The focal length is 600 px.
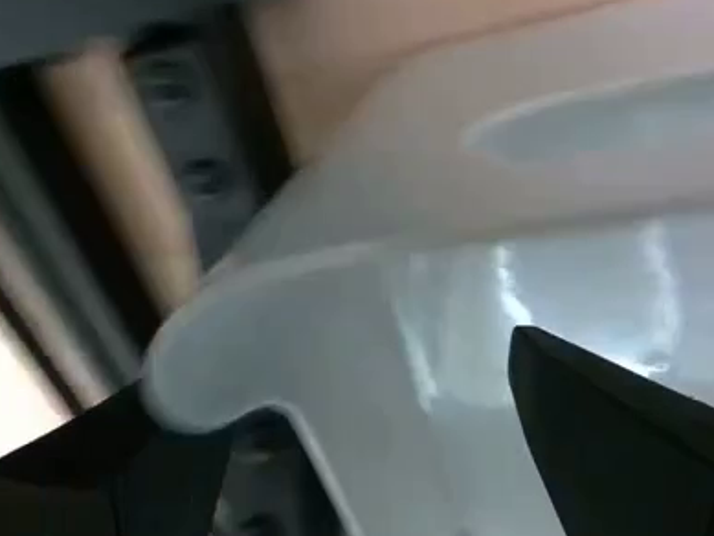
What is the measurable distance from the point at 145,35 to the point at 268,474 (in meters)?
0.10

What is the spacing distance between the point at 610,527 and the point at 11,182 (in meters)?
0.16

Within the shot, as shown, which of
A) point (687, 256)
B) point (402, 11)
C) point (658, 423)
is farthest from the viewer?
point (687, 256)

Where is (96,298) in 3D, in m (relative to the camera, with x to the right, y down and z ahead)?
(-0.077, 0.009, 0.170)

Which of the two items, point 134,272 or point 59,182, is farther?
point 134,272

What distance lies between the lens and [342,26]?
12.4cm

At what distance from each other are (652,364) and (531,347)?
0.286 feet

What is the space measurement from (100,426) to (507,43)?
10.0 centimetres

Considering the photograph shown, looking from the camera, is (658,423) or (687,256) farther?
(687,256)

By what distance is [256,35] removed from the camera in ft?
0.42

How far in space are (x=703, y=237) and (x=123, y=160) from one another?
0.468 feet

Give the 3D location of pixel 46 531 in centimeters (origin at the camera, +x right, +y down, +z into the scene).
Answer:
(-2.5, 2.1, 4.6)

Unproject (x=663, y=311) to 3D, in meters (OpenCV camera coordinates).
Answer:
(0.078, 0.011, 0.157)

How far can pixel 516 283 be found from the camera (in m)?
0.16

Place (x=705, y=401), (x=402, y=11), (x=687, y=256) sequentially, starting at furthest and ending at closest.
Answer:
1. (x=705, y=401)
2. (x=687, y=256)
3. (x=402, y=11)

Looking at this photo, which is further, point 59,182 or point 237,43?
point 59,182

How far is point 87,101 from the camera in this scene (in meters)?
0.14

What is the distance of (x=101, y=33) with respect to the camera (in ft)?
0.38

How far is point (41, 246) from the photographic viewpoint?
167mm

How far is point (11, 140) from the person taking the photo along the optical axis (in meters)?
0.14

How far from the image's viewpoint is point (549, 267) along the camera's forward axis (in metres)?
0.15

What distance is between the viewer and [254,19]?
0.411 feet

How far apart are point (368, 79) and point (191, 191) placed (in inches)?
1.83
